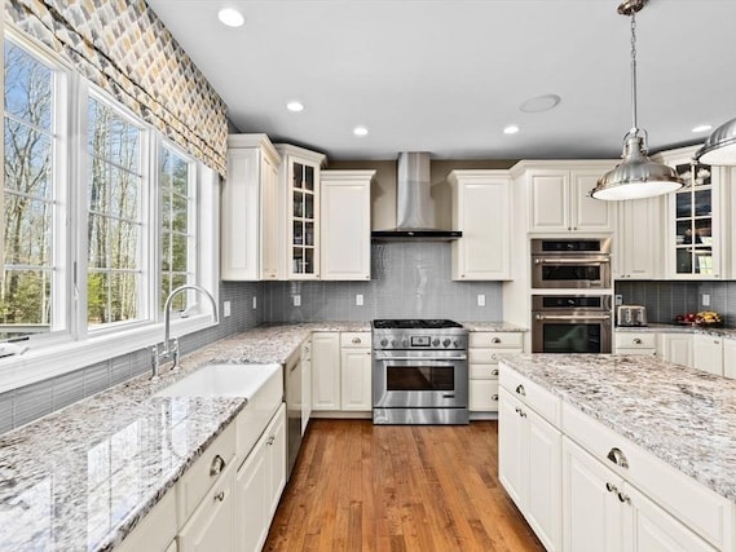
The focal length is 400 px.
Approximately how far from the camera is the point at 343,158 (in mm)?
4258

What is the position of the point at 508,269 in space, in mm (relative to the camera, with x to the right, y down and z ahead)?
(1396, -65, 4011)

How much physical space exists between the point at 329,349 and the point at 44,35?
9.82 ft

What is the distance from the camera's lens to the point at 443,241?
426 cm

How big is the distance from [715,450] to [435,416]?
2.74 metres

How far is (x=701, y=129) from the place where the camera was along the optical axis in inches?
139

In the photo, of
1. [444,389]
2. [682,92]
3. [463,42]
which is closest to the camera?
[463,42]

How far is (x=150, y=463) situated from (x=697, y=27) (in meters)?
3.02

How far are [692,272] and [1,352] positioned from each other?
15.8 feet

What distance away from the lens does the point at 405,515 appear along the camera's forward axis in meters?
2.26

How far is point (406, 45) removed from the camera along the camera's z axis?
7.12ft

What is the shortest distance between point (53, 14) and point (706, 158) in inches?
94.0

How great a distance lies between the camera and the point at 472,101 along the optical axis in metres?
2.91

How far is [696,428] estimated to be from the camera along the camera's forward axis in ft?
4.03

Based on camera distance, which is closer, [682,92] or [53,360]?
[53,360]

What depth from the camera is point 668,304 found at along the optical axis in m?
4.31

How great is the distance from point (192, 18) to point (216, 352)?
1803 mm

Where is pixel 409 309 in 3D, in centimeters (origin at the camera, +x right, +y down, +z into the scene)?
(45, 37, 435)

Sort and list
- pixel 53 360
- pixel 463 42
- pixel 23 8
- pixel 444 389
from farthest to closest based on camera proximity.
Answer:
pixel 444 389 > pixel 463 42 > pixel 53 360 > pixel 23 8

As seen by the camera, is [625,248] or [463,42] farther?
[625,248]

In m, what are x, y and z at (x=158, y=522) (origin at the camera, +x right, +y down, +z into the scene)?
(-0.47, 0.55, 0.87)

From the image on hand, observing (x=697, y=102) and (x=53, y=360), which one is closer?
(x=53, y=360)

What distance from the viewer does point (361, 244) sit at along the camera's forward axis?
399cm
